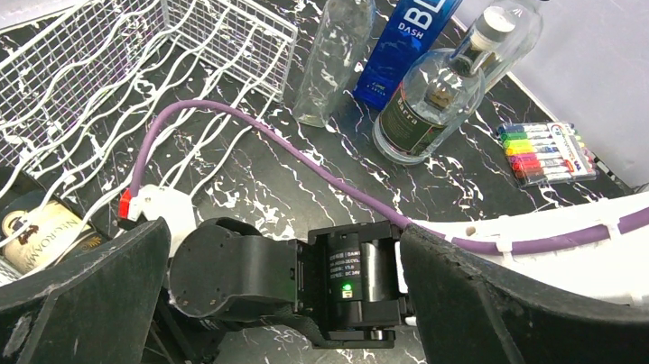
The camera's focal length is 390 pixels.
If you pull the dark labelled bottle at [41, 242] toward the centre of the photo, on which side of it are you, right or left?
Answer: Right.
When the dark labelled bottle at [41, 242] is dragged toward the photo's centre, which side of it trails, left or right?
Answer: Left.
